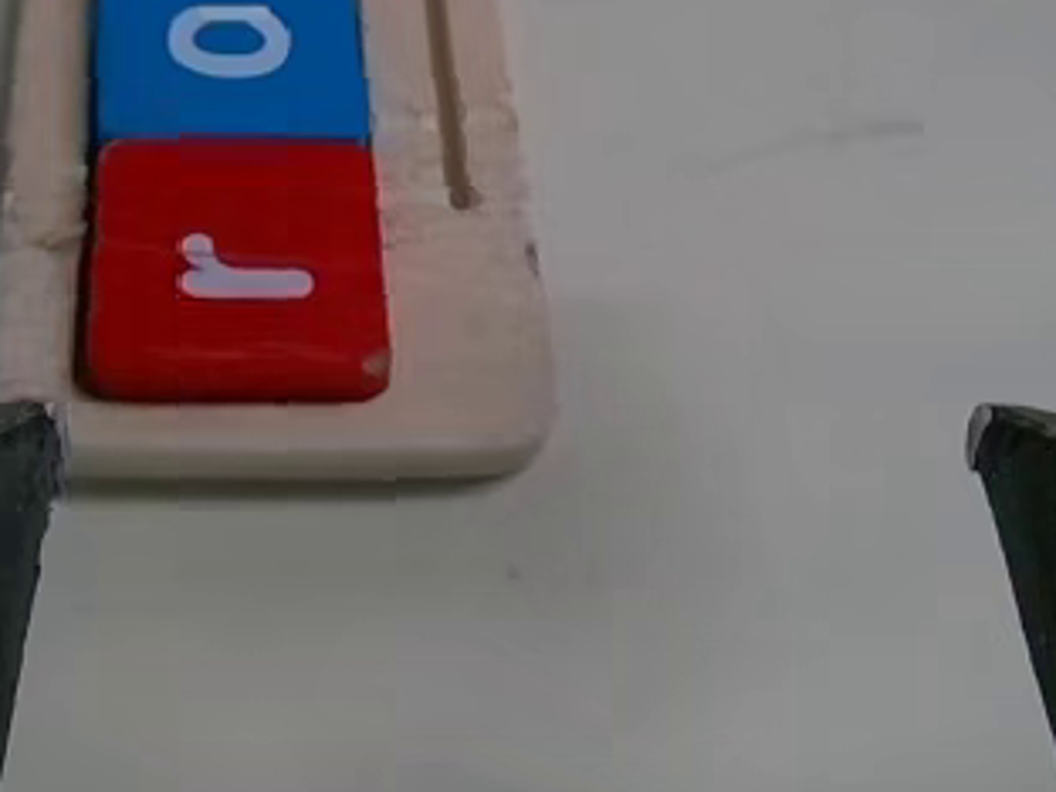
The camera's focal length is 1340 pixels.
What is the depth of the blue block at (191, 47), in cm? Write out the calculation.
Actual size: about 3.2 cm
Opposite edges: (96, 47), (360, 47)
Size in pixels = 360 - 96 = 264 px
Depth = focal length * actual size / size in pixels = 1340 * 3.2 / 264 = 16.2 cm
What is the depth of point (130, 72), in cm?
15.9
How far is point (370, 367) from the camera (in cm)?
14.2
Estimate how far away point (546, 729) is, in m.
0.133
